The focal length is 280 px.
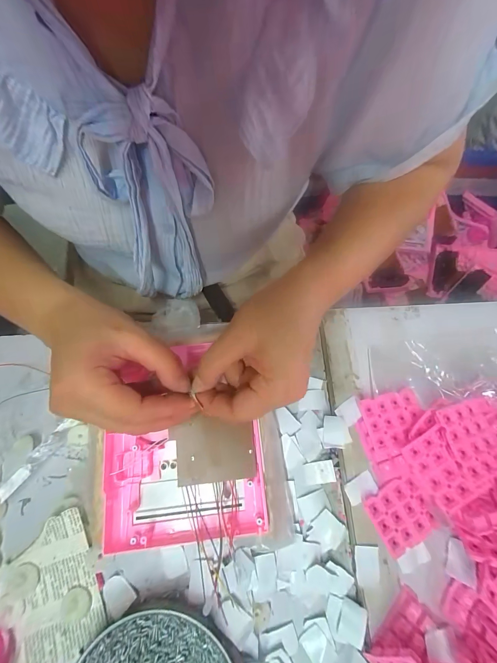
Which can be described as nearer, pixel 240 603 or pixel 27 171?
pixel 27 171

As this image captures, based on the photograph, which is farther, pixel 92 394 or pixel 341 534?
pixel 341 534

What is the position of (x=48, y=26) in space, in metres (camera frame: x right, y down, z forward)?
(-0.098, -0.149, 0.135)

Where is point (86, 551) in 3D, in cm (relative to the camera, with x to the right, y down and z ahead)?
(-14.3, 19.4, 24.4)

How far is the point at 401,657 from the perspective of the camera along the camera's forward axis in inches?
7.87

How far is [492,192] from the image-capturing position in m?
0.954

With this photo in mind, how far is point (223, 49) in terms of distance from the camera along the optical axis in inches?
5.83

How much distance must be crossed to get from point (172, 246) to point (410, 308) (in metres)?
0.270

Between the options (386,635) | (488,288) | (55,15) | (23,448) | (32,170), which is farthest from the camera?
(488,288)

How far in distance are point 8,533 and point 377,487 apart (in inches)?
13.56

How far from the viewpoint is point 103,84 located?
155mm

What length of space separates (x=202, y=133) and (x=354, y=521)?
0.339 metres

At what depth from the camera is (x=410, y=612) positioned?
22.6cm

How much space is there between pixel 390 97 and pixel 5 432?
1.449 ft

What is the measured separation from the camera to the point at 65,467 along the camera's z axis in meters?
0.272

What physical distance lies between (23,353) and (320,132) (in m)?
0.358

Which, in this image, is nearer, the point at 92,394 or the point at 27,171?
the point at 92,394

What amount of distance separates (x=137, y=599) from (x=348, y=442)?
23.3cm

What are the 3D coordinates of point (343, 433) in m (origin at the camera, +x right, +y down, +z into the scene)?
(0.093, 0.100, 0.272)

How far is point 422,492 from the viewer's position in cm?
25.5

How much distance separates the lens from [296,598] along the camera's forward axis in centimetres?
24.3

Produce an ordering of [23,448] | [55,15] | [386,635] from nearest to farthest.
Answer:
[55,15] < [386,635] < [23,448]

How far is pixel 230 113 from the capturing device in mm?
175
